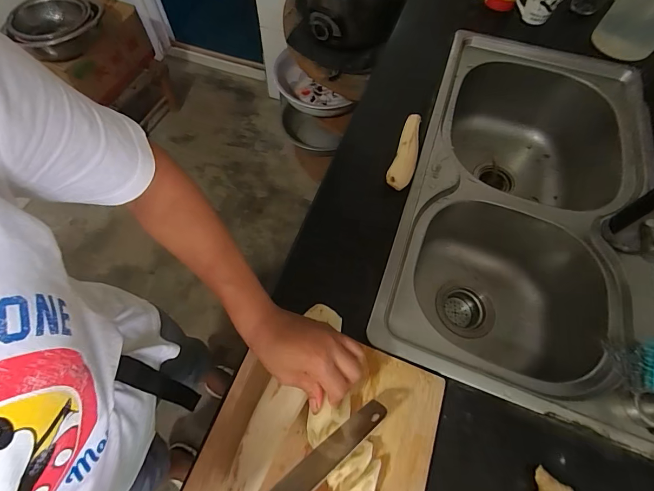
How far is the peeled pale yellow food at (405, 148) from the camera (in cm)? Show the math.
Edges: (420, 115), (393, 188)
Real span ≈ 13.4 cm
Span in the image = √((420 − 393)² + (188 − 115)²) = 78 px
Focal length ≈ 350 px
Depth = focal length × real span / span in the image = 350 × 13.4 / 78 = 60.1 cm
